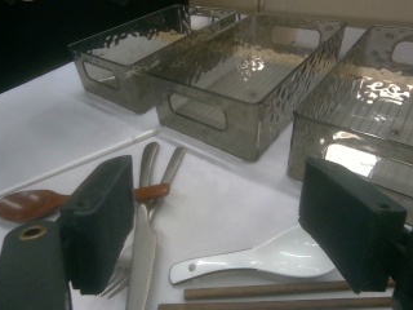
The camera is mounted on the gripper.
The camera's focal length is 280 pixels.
**Question:** How much is the distance from the white spoon at (261,258) to point (127,35)?
(A) 457 mm (B) 270 mm
**Answer:** A

**Question:** If I drew a straight line from point (151,57) to point (132,289), how long would it be?
(A) 32 mm (B) 67 mm (C) 140 mm (D) 293 mm
**Answer:** D

**Question:** Depth reading at the white spoon at (261,258)?
(A) 133 mm (B) 363 mm (C) 220 mm (D) 600 mm
**Answer:** C

**Question:** In terms of distance from the camera, by what margin does point (127,35) exceed point (132,289)?
(A) 140 mm (B) 305 mm (C) 1445 mm (D) 664 mm
**Answer:** B

**Question:** Say the depth of point (185,58).
(A) 383 mm (B) 178 mm (C) 261 mm
**Answer:** A

**Question:** Is it point (151,57) or point (372,12) that's closer to the camera?
(A) point (372,12) (B) point (151,57)
**Answer:** B

